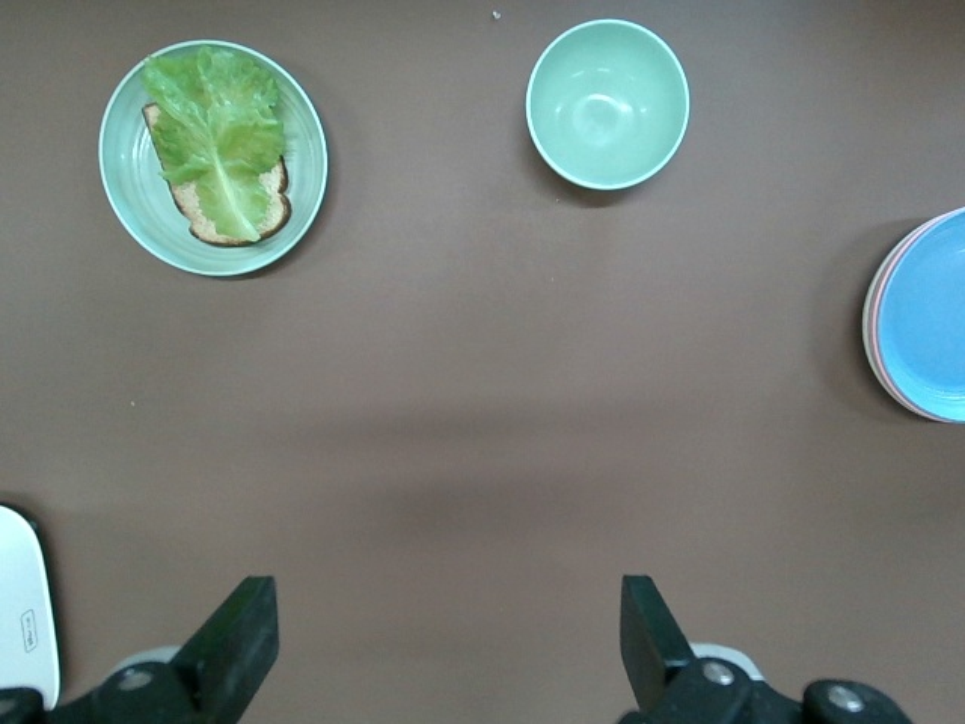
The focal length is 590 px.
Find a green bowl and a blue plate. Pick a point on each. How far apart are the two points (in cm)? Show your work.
Green bowl: at (608, 97), depth: about 51.0 cm
Blue plate: at (923, 300), depth: about 53.9 cm
Offset in the image plane: about 34.7 cm
Depth offset = 53.9 - 51.0 = 2.9 cm
Total distance = sqrt(offset in the image plane^2 + depth offset^2) = sqrt(34.7^2 + 2.9^2) = 34.8 cm
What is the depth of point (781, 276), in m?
0.546
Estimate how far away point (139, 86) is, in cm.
50.8
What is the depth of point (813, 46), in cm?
52.2
